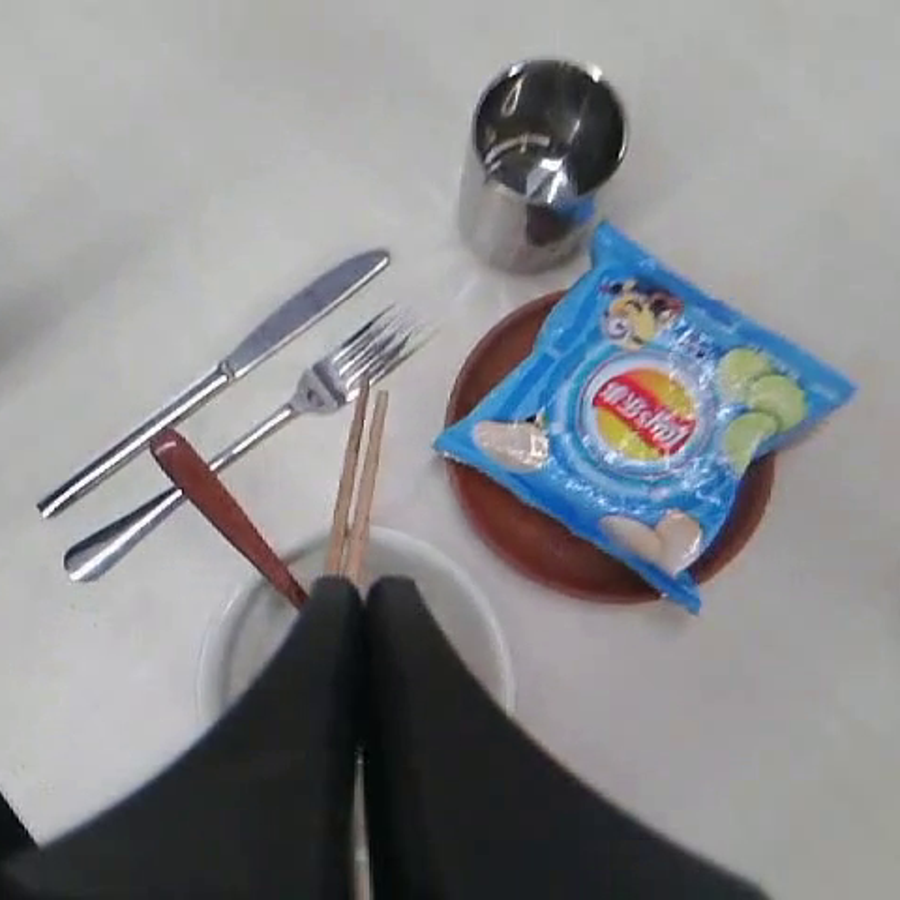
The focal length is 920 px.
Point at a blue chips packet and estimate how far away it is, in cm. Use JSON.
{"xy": [649, 392], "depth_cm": 40.7}
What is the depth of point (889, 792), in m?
0.411
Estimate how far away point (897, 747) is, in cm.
41.5
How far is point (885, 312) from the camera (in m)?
0.459
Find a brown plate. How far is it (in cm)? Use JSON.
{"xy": [529, 539], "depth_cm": 43.5}
